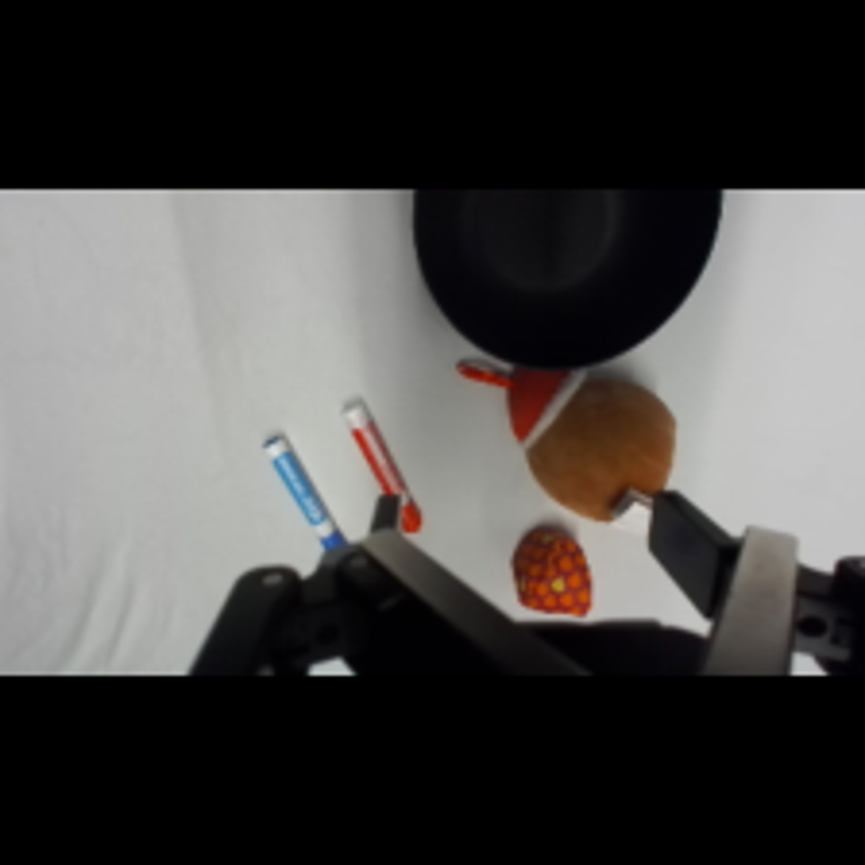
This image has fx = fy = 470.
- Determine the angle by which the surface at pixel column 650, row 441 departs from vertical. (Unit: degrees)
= 57
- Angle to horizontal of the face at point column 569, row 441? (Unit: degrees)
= 40
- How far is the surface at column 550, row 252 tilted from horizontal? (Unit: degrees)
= 0
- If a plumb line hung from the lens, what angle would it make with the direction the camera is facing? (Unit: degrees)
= 20
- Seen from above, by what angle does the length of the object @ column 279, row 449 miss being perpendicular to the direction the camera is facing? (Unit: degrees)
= 66
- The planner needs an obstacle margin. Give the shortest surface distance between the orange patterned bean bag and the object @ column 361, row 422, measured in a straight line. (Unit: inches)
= 3.2
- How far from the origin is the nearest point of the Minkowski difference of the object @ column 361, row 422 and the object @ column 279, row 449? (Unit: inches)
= 2.1
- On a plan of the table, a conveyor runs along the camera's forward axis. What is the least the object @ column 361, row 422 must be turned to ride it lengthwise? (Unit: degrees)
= 27
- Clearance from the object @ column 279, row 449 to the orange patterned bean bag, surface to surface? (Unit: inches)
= 5.8
